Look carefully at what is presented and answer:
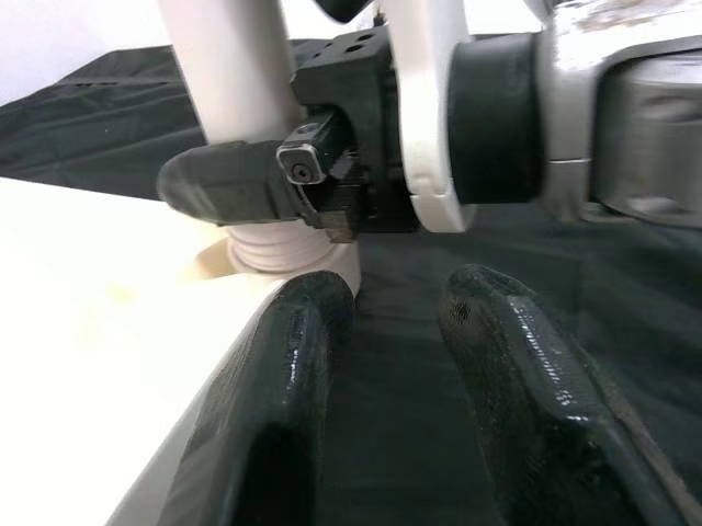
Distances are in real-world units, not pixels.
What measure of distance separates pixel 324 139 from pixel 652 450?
0.086 metres

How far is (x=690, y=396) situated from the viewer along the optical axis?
0.502ft

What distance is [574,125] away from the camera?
3.72 inches

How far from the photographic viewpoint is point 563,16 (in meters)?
0.097

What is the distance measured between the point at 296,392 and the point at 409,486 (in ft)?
0.323

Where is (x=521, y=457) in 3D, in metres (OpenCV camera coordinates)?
(0.024, 0.027, 0.062)

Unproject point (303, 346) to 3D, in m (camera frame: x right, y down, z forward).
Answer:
(-0.007, 0.012, 0.067)

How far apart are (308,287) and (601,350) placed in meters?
0.139

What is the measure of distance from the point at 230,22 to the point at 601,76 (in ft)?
0.306

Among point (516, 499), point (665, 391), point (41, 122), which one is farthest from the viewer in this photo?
point (41, 122)

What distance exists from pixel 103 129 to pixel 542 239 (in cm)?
38.2

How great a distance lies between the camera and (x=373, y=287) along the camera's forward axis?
212 mm

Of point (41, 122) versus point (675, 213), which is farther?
point (41, 122)

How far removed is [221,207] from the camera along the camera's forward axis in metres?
0.137

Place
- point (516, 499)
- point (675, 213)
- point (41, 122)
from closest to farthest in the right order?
point (516, 499), point (675, 213), point (41, 122)

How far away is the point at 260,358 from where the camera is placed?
64mm

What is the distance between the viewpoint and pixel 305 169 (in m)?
0.107

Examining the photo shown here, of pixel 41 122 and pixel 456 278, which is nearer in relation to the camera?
pixel 456 278

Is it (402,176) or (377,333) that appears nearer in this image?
(402,176)

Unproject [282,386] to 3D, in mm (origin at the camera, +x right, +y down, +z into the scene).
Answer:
(-9, 17, 60)

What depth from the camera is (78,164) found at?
0.352 meters

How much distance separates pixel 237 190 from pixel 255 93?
1.11 inches

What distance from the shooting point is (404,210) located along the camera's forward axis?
0.117 m
